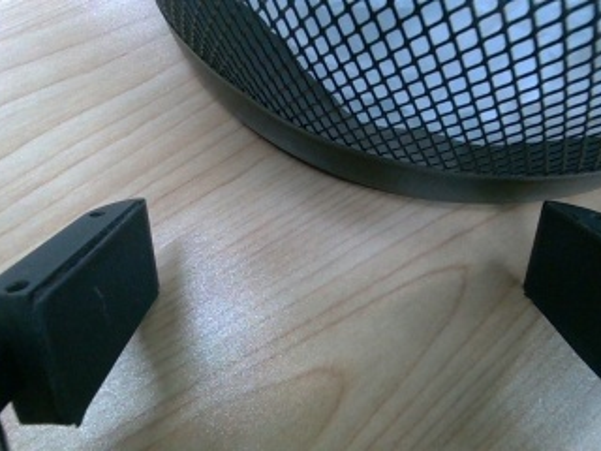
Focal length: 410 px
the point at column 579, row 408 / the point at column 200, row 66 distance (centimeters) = 12.4
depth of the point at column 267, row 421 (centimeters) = 8.7
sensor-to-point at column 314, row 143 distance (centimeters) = 10.0
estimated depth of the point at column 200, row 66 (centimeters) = 11.0
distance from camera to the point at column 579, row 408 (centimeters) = 8.7
